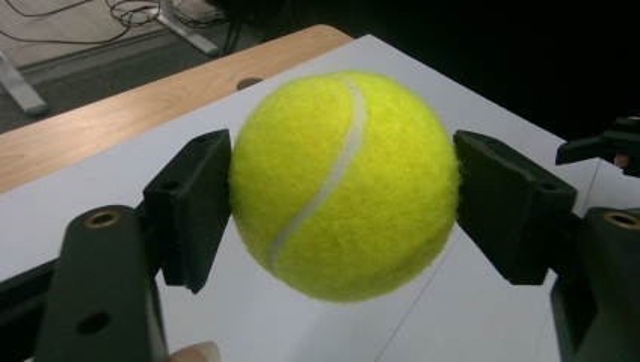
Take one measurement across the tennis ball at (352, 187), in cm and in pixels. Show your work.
Actual size ~ 5.9 cm
Opposite edges: (231, 187), (458, 187)
Size in pixels = 458 - 231 = 227 px
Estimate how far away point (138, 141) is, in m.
0.325
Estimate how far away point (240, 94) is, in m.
0.401
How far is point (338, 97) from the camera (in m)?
0.073
